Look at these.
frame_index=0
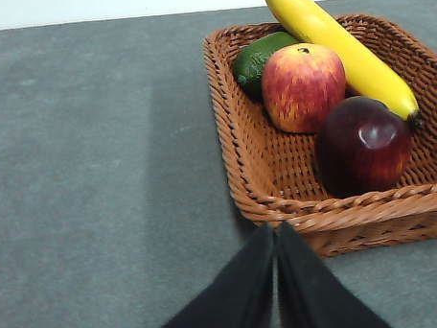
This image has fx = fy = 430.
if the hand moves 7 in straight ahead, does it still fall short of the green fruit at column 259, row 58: Yes.
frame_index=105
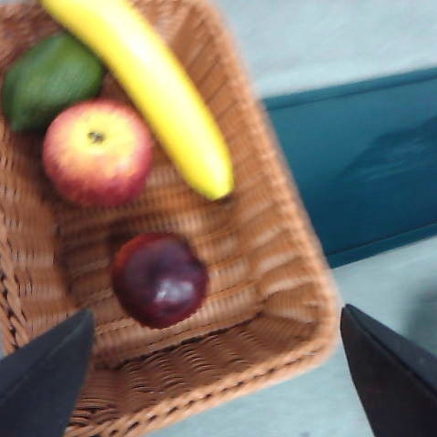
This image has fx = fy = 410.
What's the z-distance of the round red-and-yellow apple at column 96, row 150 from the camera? 9.9 in.
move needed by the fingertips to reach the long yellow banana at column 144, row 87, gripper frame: 2.1 in to the left, 2.2 in up, 7.7 in forward.
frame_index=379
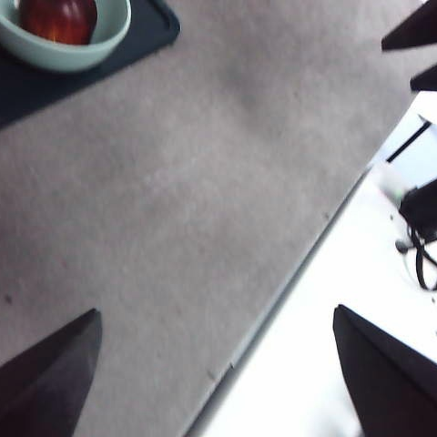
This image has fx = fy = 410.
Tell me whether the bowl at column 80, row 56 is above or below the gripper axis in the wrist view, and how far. 3.0 in up.
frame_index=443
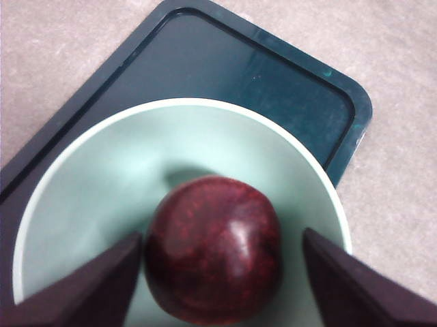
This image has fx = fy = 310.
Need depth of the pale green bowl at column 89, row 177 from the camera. 5.5 in.
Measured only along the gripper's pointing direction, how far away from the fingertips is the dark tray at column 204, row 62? 4.6 in.
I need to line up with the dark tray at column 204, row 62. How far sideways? 0.6 in to the left.
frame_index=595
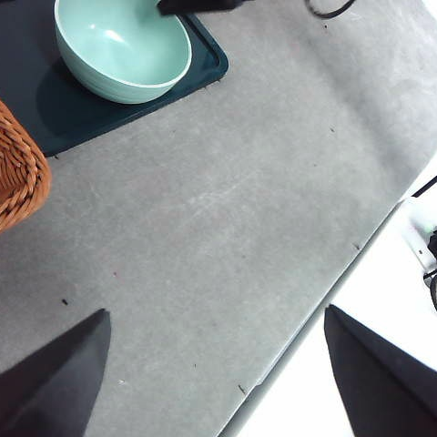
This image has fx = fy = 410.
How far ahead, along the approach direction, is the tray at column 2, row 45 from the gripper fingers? 11.4 in.
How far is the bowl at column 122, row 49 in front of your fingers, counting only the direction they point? 13.8 in.
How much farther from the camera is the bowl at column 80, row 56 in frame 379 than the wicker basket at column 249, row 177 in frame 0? 3.2 in.
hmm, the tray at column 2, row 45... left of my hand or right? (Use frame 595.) Left.
